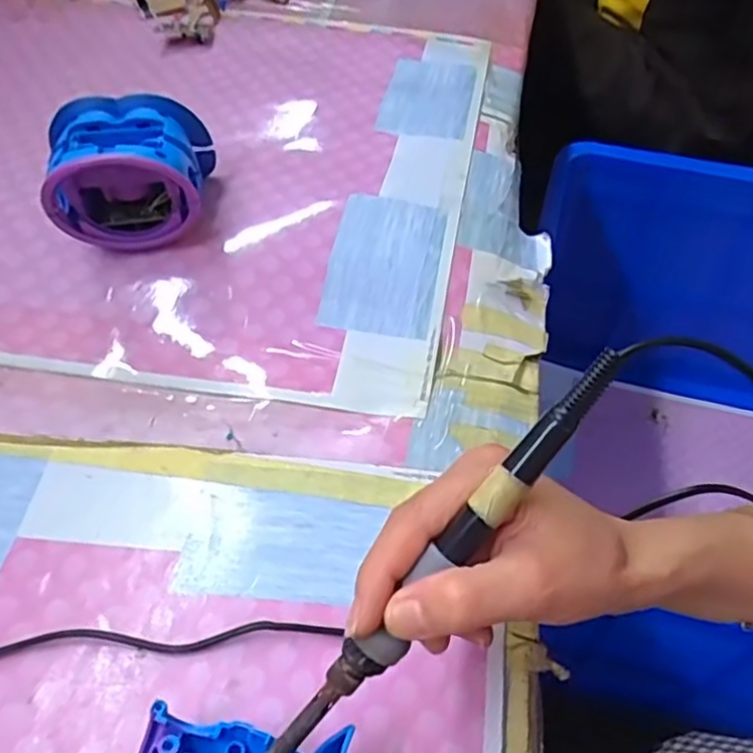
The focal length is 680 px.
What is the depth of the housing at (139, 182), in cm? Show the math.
Endpoints: (45, 169), (214, 169)
Real span ~ 10.5 cm
Span in pixels = 214 - 45 = 169 px
Distance from the camera = focal length * real span / span in pixels = 680 * 10.5 / 169 = 42.2 cm
